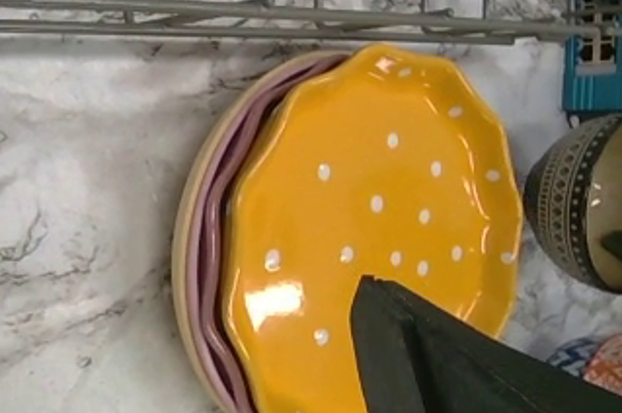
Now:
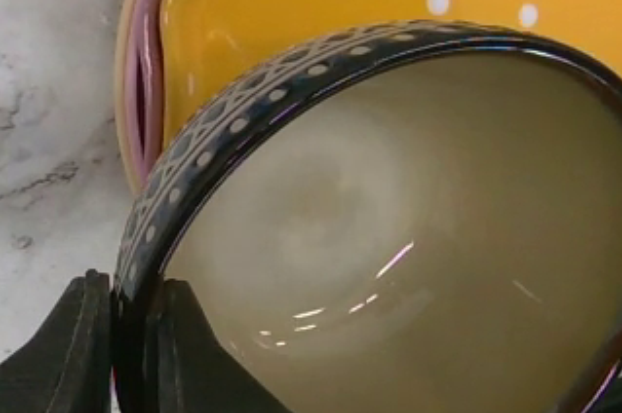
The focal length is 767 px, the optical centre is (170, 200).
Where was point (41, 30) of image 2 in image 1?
[116, 202]
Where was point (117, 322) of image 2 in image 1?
on the gripper
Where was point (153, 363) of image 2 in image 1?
on the gripper
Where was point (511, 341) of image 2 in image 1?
out of view
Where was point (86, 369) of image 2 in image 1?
on the gripper
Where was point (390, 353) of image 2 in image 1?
out of view
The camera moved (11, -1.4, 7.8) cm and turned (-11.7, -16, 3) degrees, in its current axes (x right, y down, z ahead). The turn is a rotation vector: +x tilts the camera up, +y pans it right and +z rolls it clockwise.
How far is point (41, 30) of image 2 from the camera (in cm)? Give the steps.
Same point in image 1: (116, 202)
Lens distortion: small
With the camera's turn undone = (116, 202) rotated by (11.7, 16, -3) degrees = (330, 38)
Shift in x = 330 - 41 = 289 px
Pixels from centre = 330 - 170 = 160 px
Depth = (focal length × move right - pixels from centre × move ahead) / shift = (767 × 11 - 160 × 7.8) / 289 = (8437 - 1248) / 289 = 7189 / 289 = 24.9 cm
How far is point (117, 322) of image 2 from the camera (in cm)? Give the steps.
Same point in image 1: it moves with the camera, so can't triangulate
Depth ≈ 12.6 cm
